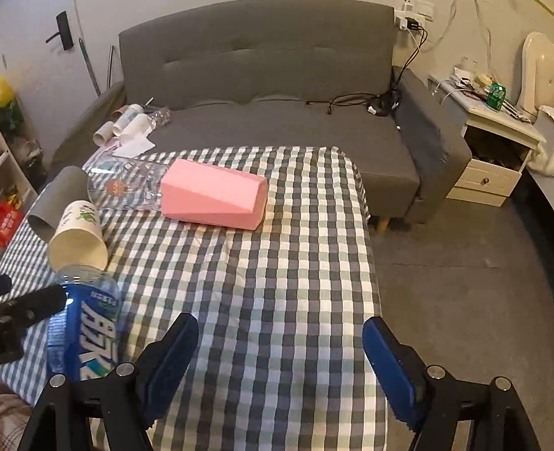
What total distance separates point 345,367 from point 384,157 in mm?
657

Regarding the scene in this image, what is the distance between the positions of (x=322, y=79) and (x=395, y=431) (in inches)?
46.66

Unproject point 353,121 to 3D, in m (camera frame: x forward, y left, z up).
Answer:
(0.821, -0.259, 0.364)

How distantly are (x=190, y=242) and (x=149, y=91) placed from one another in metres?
1.063

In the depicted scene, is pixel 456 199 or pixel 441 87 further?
pixel 456 199

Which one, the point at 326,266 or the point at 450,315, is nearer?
the point at 326,266

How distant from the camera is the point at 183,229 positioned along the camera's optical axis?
0.271 metres

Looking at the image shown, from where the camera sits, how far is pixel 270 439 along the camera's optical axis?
0.451ft

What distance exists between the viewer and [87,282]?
0.531ft

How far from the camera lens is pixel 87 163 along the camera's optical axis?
80.8cm

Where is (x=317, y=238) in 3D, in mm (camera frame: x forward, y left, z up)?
(254, -40, -12)

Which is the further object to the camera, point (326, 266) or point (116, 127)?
point (116, 127)

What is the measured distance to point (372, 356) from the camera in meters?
0.090

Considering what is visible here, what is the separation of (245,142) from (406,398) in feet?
2.532

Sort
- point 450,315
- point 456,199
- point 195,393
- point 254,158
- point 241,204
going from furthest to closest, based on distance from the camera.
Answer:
point 456,199 > point 450,315 > point 254,158 > point 241,204 > point 195,393

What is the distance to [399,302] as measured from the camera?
2.317 feet

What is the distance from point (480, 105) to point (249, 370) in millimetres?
1081

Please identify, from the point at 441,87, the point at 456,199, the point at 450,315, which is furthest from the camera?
the point at 456,199

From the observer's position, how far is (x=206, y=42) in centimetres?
82.3

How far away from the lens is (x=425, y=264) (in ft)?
2.568

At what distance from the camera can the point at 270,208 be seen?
0.927 ft

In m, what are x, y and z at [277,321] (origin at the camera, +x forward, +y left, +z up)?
(0.200, -0.001, -0.077)

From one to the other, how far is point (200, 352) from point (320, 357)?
0.094 metres
